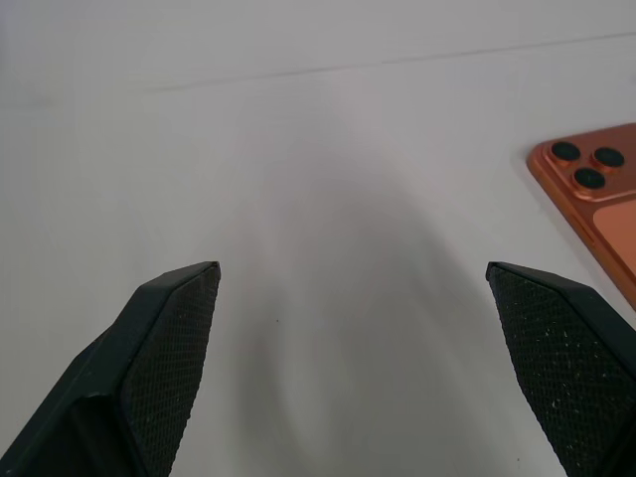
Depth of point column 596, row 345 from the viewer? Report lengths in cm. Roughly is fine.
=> Approximately 6 centimetres.
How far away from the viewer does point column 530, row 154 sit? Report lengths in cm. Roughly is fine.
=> Depth: 22 centimetres.
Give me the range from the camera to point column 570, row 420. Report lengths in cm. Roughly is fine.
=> It's about 7 centimetres away.
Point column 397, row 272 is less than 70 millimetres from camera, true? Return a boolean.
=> false
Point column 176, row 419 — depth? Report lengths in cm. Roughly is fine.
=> About 7 centimetres.
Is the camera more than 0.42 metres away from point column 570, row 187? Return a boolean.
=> false
